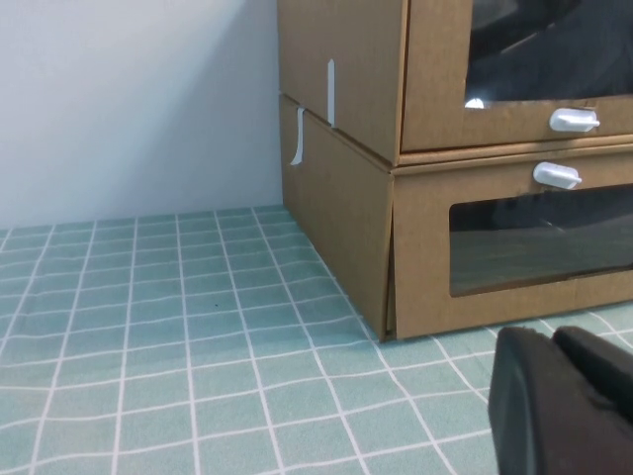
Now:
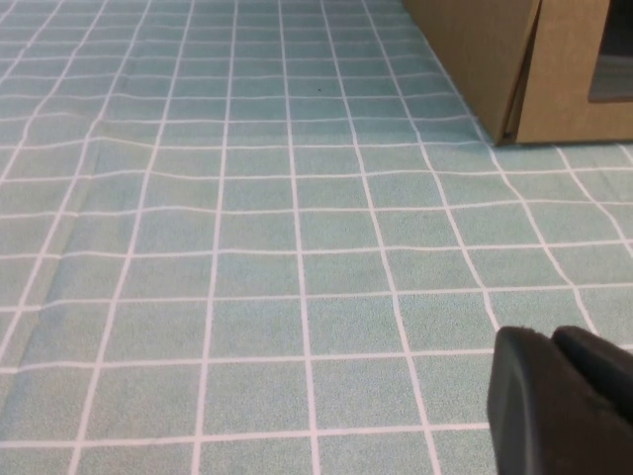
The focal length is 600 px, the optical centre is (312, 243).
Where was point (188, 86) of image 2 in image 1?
[87, 318]
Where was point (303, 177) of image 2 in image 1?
[202, 401]
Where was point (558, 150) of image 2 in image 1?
[435, 341]
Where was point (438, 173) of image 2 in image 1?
[331, 378]
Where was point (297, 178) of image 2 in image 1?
[196, 403]
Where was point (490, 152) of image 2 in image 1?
[376, 350]
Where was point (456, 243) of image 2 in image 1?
[353, 453]
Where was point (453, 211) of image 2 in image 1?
[348, 417]
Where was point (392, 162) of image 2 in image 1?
[287, 372]
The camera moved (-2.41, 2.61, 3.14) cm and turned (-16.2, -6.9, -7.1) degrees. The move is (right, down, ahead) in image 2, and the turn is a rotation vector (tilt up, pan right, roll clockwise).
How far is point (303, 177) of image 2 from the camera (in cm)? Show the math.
Same point in image 1: (202, 401)
Lens distortion: small
Corrected for the turn = (202, 401) rotated by (16.2, 6.9, 7.1) degrees = (270, 217)
Parallax in y = 217 - 177 = 40 px
Pixels from centre = 217 - 243 = -26 px
Depth = (focal length * move down - pixels from centre * move ahead) / parallax = (600 * 2.61 - (-26) * 3.14) / 40 = (1566 - (-81.64)) / 40 = 1647.64 / 40 = 41.2 cm
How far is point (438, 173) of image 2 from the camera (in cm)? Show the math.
Same point in image 1: (331, 378)
Lens distortion: small
Corrected for the turn = (331, 378) rotated by (16.2, 6.9, 7.1) degrees = (397, 213)
Parallax in x = 397 - 438 = -41 px
Pixels from centre = 397 - 312 = 85 px
Depth = (focal length * move right - pixels from centre * move ahead) / parallax = (600 * (-2.41) - 85 * 3.14) / (-41) = (-1446 - 266.9) / (-41) = -1712.9 / (-41) = 41.8 cm
